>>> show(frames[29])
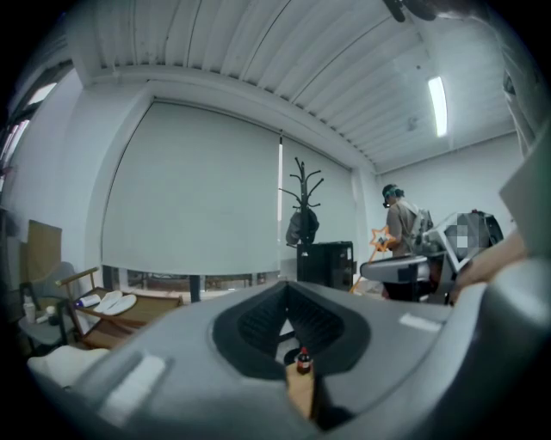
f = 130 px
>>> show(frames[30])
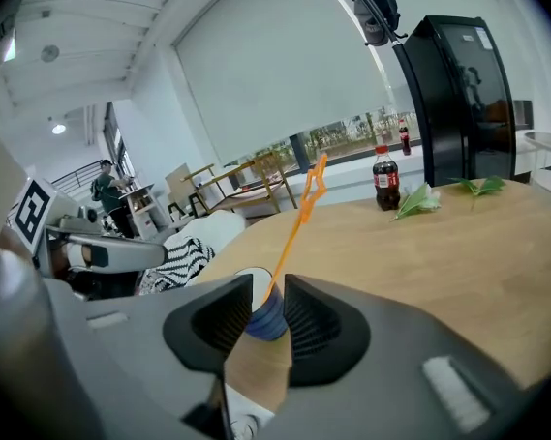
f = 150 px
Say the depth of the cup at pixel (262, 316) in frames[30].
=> Around 0.15 metres.
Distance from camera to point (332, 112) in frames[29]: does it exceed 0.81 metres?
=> Yep.
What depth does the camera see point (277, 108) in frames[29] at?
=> Around 1.32 metres.
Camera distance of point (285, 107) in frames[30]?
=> Around 0.96 metres.
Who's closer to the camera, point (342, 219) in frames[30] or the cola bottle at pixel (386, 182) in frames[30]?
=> The cola bottle at pixel (386, 182) in frames[30].
